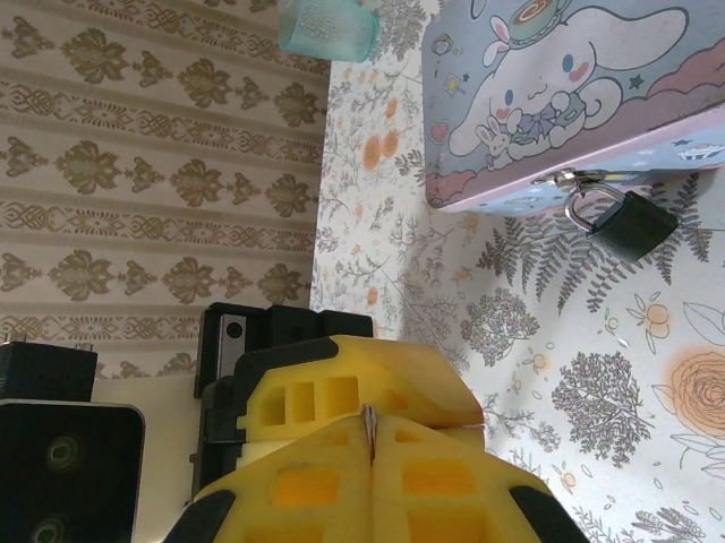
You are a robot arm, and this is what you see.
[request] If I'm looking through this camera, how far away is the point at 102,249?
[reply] The camera is 58.7 cm from the point at 102,249.
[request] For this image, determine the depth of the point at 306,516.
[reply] That's 5.9 cm.
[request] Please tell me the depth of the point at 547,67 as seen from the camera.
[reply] 20.6 cm.
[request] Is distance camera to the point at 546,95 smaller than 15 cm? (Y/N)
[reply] N
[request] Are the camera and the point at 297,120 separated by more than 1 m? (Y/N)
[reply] N
